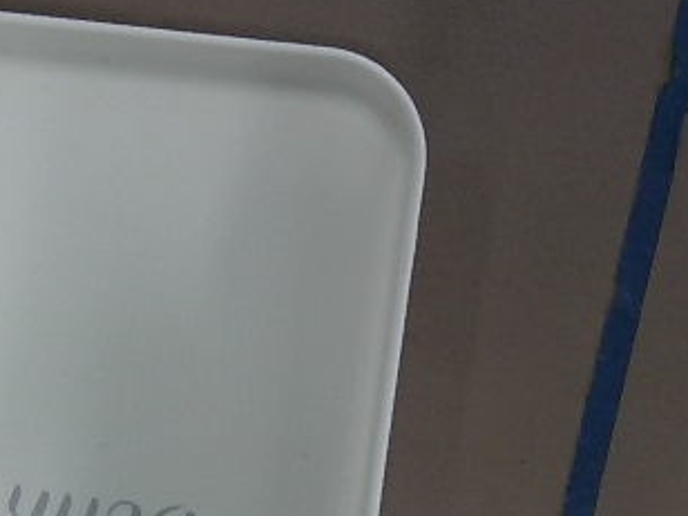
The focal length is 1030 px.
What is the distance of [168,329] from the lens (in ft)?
1.082

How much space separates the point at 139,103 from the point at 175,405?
0.097 m

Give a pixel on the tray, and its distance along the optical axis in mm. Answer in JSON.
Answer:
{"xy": [56, 351], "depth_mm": 332}

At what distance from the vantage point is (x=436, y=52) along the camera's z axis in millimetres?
329

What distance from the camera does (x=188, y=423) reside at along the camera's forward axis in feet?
1.075

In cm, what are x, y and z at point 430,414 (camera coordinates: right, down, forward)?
(2.7, 4.9, 32.4)

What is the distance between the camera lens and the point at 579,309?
1.058 feet

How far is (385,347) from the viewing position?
0.323 meters

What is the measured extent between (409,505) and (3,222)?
0.160 meters

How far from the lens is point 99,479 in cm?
32.9

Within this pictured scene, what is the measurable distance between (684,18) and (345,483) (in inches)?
7.02

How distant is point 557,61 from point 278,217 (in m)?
0.100

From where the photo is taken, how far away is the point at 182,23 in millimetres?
335

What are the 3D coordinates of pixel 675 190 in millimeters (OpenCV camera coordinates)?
(102, -20, 322)

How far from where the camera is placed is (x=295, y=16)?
0.333m
